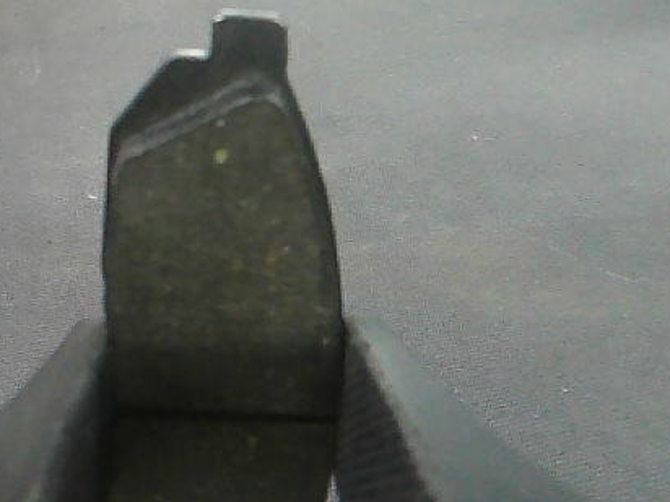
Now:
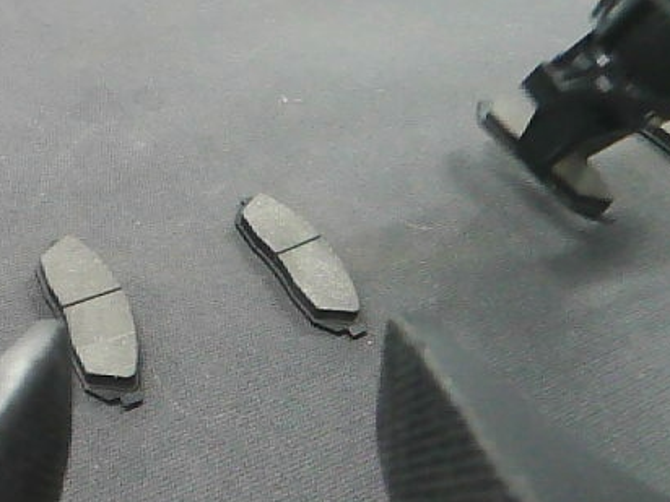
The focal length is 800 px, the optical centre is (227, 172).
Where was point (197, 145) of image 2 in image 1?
[383, 173]
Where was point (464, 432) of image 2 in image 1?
on the gripper
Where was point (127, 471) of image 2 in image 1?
hidden
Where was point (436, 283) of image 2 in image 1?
[641, 338]
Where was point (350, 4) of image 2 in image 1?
[546, 49]
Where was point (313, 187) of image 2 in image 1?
[503, 226]
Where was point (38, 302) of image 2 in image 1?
hidden
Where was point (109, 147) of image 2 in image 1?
hidden
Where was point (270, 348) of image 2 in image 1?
[456, 380]
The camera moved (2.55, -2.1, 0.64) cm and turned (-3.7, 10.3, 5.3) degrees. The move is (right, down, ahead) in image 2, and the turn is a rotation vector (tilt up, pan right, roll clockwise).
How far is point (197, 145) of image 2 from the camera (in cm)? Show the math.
Match in image 1: (383, 173)
Lens distortion: small
Corrected for the turn = (383, 173) rotated by (3.7, -10.3, -5.3) degrees = (235, 114)
Disparity in x = 235 - 197 = 38 px
Pixels from centre = 235 - 227 = 8 px
Depth = (focal length * move right - pixels from centre * move ahead) / disparity = (800 * 2.55 - 8 * 0.64) / 38 = (2040 - 5.12) / 38 = 2034.88 / 38 = 53.5 cm
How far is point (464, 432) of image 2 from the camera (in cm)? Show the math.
Match in image 1: it moves with the camera, so can't triangulate
Depth by eye: about 9.2 cm
